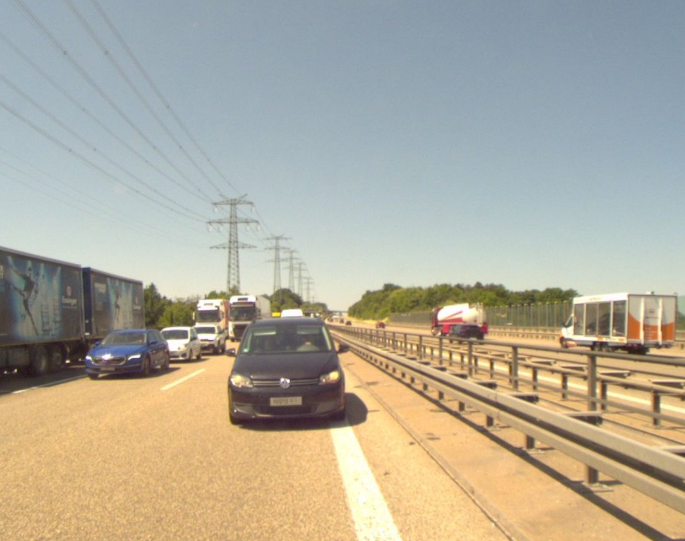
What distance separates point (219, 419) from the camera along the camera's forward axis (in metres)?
9.90

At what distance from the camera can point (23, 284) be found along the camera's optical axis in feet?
56.1

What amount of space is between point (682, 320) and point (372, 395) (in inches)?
773

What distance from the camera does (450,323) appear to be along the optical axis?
62.8 m

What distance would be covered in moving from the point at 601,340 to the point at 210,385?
893 inches

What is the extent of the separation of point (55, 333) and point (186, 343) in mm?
5364

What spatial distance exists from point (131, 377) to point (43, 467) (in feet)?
37.6

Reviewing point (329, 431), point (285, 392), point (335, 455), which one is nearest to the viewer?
point (335, 455)

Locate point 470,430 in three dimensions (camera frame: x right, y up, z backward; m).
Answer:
(1.71, -2.24, -8.09)

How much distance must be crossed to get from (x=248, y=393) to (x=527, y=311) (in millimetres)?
60994

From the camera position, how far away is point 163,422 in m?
9.51

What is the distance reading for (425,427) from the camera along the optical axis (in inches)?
332

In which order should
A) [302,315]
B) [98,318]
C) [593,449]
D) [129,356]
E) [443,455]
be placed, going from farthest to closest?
1. [302,315]
2. [98,318]
3. [129,356]
4. [443,455]
5. [593,449]

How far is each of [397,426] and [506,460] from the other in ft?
8.71

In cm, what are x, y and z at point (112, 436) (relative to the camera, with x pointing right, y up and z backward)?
(-351, -250, -838)

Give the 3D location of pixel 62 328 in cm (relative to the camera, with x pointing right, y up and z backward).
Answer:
(-989, -203, -1967)

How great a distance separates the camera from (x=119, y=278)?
86.3 ft

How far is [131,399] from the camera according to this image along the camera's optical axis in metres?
12.6

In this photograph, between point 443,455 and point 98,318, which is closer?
point 443,455

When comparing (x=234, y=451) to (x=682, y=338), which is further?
(x=682, y=338)

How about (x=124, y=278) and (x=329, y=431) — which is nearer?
(x=329, y=431)

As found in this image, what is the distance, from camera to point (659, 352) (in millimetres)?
28800

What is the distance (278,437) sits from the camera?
819 centimetres
